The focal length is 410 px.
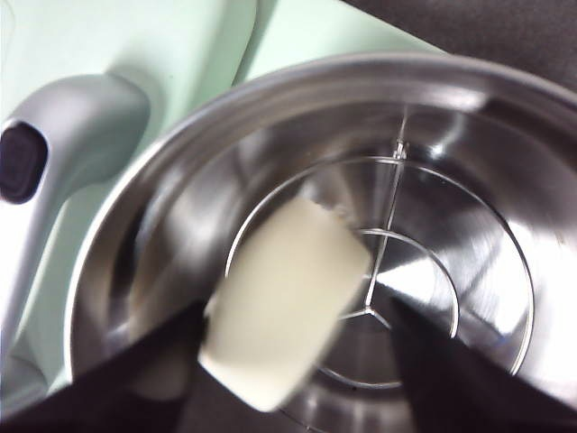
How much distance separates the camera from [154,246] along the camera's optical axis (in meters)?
0.114

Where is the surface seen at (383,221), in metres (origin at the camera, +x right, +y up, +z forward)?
(0.033, -0.002, 0.154)

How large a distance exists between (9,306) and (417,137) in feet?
0.456

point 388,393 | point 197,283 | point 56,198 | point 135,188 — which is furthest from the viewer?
point 388,393

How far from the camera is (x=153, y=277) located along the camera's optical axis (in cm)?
11.9

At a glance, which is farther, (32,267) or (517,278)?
(517,278)

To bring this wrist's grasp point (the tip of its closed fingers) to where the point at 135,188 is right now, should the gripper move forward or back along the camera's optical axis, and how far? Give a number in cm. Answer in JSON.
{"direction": "back", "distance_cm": 2.8}

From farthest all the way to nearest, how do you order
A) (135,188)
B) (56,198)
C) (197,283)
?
(197,283) > (56,198) > (135,188)

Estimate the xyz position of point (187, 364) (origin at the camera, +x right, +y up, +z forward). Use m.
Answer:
(-0.028, -0.040, 0.108)

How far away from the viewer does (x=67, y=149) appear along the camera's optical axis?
4.50 inches

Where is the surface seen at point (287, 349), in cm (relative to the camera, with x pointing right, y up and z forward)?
(-0.2, -3.6, 11.0)

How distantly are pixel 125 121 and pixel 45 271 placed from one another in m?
0.062

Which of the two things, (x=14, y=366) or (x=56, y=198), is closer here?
(x=56, y=198)

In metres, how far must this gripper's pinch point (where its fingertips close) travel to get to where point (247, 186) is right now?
0.045

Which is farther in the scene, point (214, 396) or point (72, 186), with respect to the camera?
point (214, 396)

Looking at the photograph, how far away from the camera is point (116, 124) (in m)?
0.128

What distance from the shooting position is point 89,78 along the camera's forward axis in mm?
127

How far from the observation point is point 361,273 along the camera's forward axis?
0.115 meters

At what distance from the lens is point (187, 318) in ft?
0.354

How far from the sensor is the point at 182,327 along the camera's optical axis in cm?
10.4

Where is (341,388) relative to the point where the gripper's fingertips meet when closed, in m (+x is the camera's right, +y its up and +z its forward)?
(0.018, -0.044, 0.049)

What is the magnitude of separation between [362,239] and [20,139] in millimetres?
114

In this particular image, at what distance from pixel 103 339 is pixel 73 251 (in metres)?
0.052

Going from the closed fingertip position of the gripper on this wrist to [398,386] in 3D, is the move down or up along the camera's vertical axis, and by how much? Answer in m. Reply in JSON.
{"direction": "down", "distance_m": 0.040}

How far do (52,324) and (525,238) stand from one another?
179mm

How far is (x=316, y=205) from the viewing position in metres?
0.115

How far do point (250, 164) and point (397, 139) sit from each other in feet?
0.164
